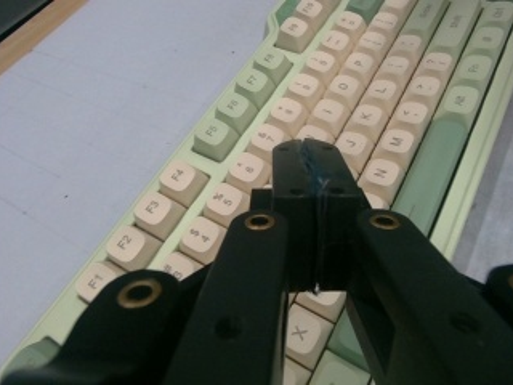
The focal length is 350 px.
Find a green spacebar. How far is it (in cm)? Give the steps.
Pixel: (433, 166)
Edges: (413, 165), (448, 181)
Span in pixels = √((448 − 413)² + (181 − 165)²) = 38 px
True span ≈ 1.6 cm
Depth = focal length × true span / span in pixels = 350 × 1.6 / 38 = 14.7 cm
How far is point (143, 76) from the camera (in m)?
0.272
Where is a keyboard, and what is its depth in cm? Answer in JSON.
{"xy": [379, 76], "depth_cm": 18.5}
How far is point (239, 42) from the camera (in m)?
0.272
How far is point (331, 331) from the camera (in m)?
0.129
